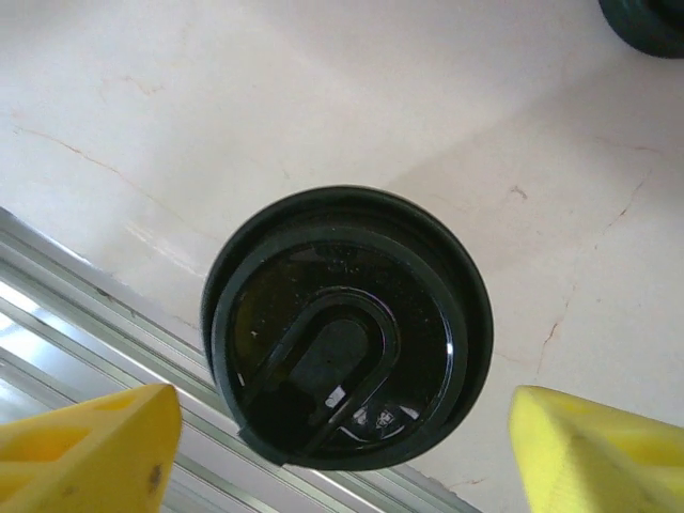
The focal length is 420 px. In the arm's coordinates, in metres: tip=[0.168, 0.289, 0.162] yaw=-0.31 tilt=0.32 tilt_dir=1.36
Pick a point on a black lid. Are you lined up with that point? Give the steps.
Black lid: at (347, 312)
Spot straight below the gripper: (348, 360)
Gap right in the picture ~ 0.000 m
Gap up in the picture ~ 0.014 m
Picture right, in the arm's axes = (cos(yaw), sin(yaw)) = (cos(-0.31), sin(-0.31)) = (0.952, -0.305)
Picture up, in the arm's axes = (-sin(yaw), cos(yaw)) = (0.305, 0.952)
Move = gap right * picture right + gap up * picture up = 0.000 * (0.952, -0.305) + 0.014 * (0.305, 0.952) = (0.004, 0.013) m
New position = tip + move = (0.168, 0.289) + (0.004, 0.013) = (0.172, 0.302) m
Length of the move = sqrt(0.004**2 + 0.013**2) = 0.014 m
Lined up (within 0.02 m)? 0.014 < 0.02, so yes
